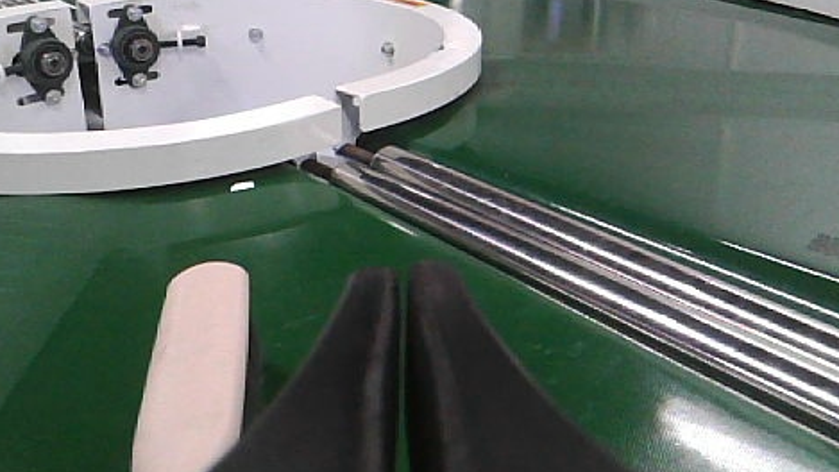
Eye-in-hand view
Which way is the broom from the gripper, left or right?
=> left
Question for the scene: gripper goes 35 centimeters ahead in its facing direction — is the broom still beyond it?
=> no
Is it an upward or downward move in the gripper's image to point at the broom?
=> down
